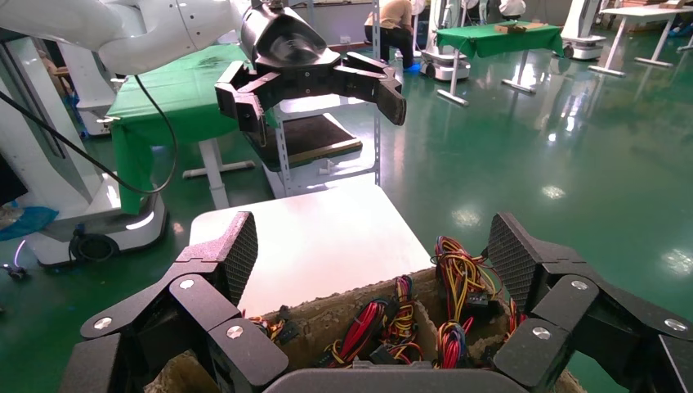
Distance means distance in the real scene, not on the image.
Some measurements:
Input: Please compute the straight-line distance between the point at (x=394, y=336) and the point at (x=263, y=326). Reply in plain English.
Output: Straight-line distance, the point at (x=394, y=336) to the point at (x=263, y=326): 15.2 centimetres.
Input: How far is the point at (x=428, y=271) away from the point at (x=194, y=113)? Reply in plain English.
Output: In the real scene, the point at (x=428, y=271) and the point at (x=194, y=113) are separated by 96.4 centimetres, point to point.
Input: The point at (x=104, y=225) and the point at (x=435, y=359): which is further from the camera? Reply in plain English.
Output: Of the pair the point at (x=104, y=225) and the point at (x=435, y=359), the one farther out is the point at (x=104, y=225).
Input: How much distance lies between the point at (x=347, y=268) and the point at (x=435, y=359), point to point? Reply in plain English.
Output: The Euclidean distance from the point at (x=347, y=268) to the point at (x=435, y=359) measures 43.9 centimetres.
Input: Which one is less deep in the scene, the point at (x=428, y=271) or the point at (x=347, y=268)? Reply in plain English.
Output: Between the point at (x=428, y=271) and the point at (x=347, y=268), the lens is nearest to the point at (x=428, y=271).
Input: Which has more distance from the camera: the point at (x=194, y=113) or the point at (x=263, y=326)? Reply in plain English.
Output: Comparing how far the point at (x=263, y=326) and the point at (x=194, y=113) are from the camera, the farther is the point at (x=194, y=113).
Input: Estimate how far from the lens the point at (x=394, y=336) is. Reply in plain English.
Output: The point at (x=394, y=336) lies at roughly 41.8 centimetres from the camera.
